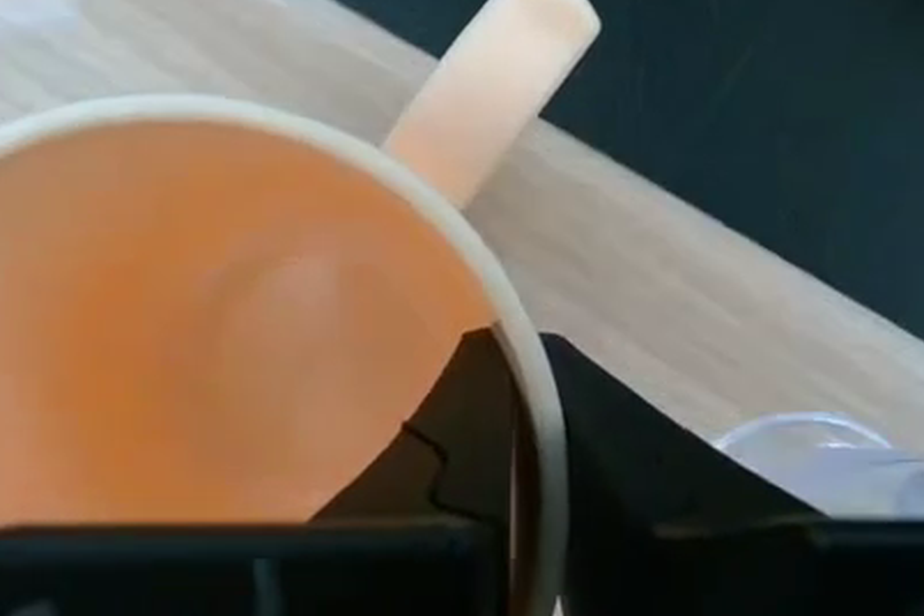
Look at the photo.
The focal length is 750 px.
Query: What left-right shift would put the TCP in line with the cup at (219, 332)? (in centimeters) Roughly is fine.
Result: left: 6 centimeters
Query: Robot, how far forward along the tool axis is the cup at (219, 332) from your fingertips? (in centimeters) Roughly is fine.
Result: 4 centimeters
